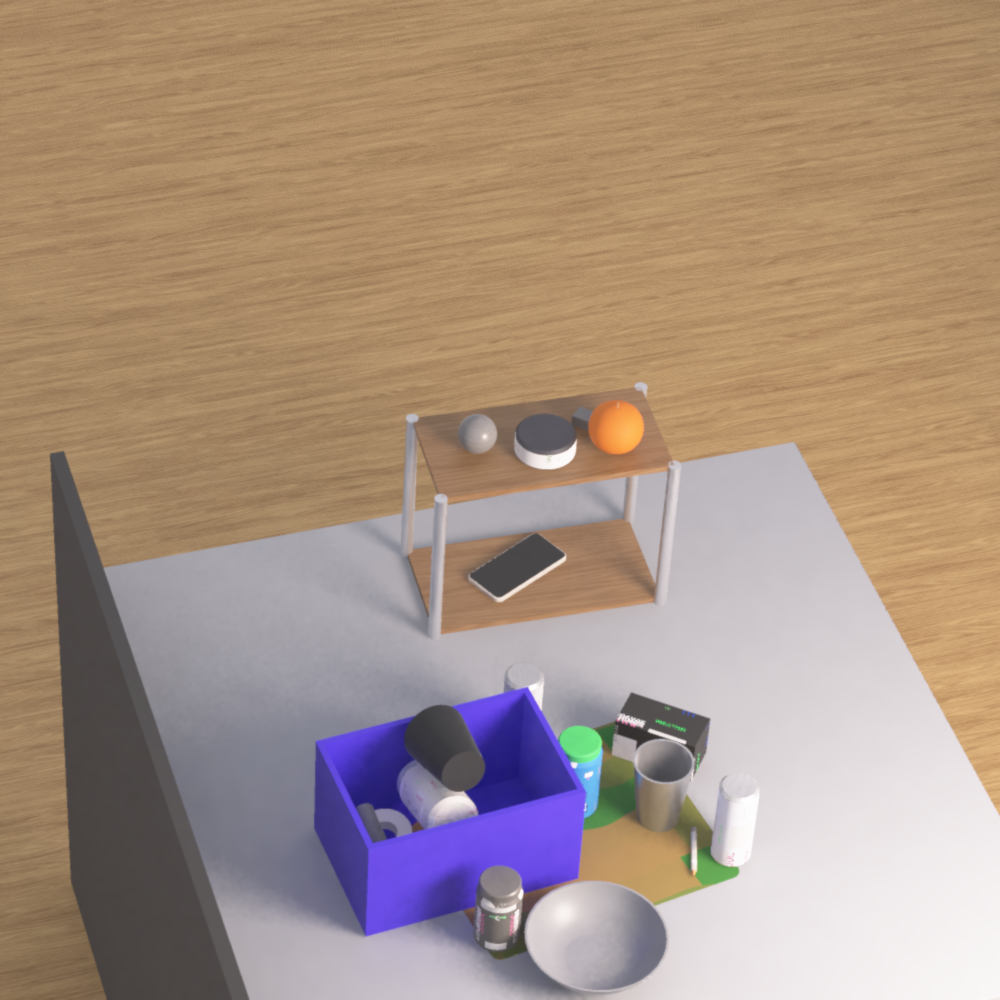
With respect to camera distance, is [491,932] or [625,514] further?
[625,514]

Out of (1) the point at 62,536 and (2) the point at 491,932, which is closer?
(2) the point at 491,932

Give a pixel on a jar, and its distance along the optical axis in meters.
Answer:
(498,909), 4.715 meters

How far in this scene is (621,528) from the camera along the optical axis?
536.4 cm

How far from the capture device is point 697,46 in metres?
7.40

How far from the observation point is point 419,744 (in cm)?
479.7

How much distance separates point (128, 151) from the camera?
7.06 metres

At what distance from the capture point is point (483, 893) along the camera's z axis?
15.460 feet

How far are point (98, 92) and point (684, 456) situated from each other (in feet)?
4.90

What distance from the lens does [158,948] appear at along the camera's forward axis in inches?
194.23

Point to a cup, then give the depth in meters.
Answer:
[445, 747], 4.762 meters

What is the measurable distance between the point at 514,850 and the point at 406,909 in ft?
0.52

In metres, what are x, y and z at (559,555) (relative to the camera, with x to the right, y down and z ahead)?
(0.086, 0.080, 5.304)

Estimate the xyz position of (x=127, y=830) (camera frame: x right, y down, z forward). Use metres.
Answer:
(-0.508, 0.451, 5.020)

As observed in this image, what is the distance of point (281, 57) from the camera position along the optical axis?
7306 mm

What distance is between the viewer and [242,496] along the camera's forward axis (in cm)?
637.3

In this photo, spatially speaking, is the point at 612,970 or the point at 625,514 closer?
the point at 612,970

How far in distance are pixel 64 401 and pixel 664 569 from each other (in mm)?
1679

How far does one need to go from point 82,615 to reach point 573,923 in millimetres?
822
